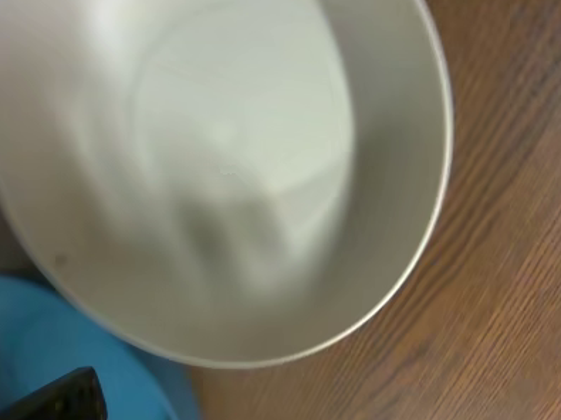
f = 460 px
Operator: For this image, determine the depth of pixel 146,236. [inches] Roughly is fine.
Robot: 10 in
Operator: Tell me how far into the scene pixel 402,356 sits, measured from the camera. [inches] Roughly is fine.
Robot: 9 in
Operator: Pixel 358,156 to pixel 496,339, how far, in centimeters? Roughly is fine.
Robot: 11 cm
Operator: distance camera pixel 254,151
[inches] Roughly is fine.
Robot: 9 in
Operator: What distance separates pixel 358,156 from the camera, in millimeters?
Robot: 215 mm
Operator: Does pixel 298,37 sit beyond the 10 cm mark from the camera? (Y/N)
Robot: Y
